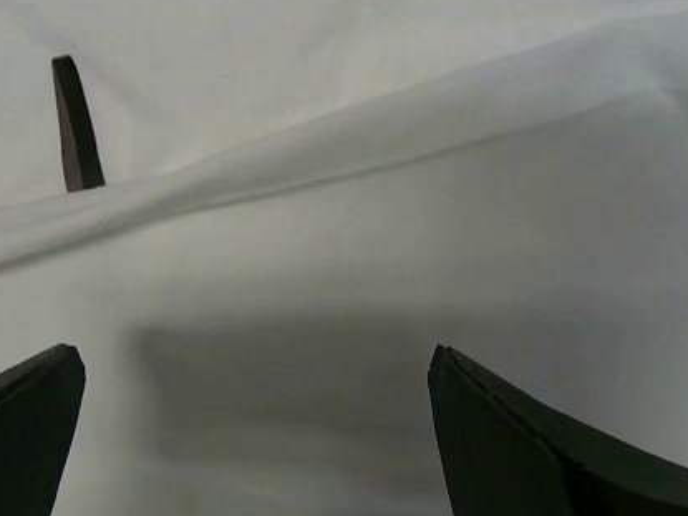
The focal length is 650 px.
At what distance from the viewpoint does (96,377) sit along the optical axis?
17.7 centimetres

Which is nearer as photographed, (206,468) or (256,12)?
(256,12)

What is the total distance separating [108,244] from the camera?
0.168 m

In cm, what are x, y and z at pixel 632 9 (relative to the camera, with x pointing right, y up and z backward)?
(5.9, 5.1, -14.3)

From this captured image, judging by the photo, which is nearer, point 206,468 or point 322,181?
point 322,181

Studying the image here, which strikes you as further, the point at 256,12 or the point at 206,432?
the point at 206,432

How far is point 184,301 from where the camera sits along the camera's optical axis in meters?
0.169

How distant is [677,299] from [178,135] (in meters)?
0.123

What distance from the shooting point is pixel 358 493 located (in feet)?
0.569

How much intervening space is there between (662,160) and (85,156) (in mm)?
137

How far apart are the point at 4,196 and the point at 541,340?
5.69 inches

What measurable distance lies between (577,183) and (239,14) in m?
0.086

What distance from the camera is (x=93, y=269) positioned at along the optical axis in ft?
0.559

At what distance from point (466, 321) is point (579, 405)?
3.4cm

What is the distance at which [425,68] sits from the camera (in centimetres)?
15.0

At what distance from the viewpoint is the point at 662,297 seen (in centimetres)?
15.4

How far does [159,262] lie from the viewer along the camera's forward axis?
167 millimetres

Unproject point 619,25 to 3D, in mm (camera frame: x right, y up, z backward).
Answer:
(57, 48, -144)

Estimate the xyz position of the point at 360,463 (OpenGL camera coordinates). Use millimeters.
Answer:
(4, -55, -172)

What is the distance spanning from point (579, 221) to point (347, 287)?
5.5 centimetres

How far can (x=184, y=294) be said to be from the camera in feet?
0.552
